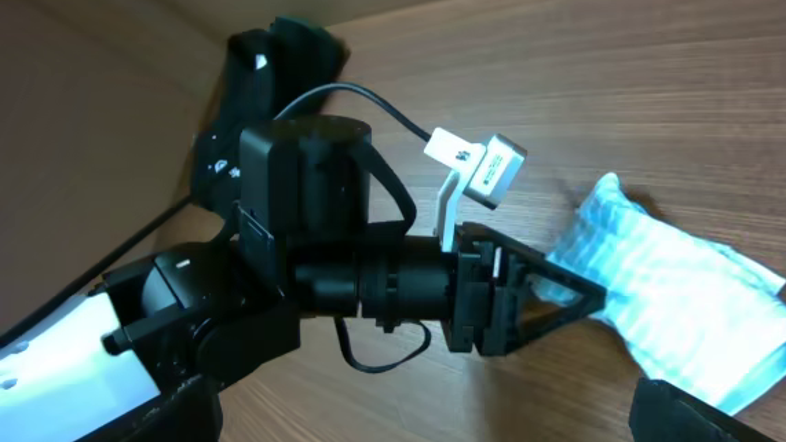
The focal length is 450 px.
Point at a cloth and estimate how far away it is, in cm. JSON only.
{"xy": [717, 339], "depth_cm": 26.3}
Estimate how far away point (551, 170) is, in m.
0.386
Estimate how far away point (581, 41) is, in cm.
40.5
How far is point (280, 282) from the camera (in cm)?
23.6
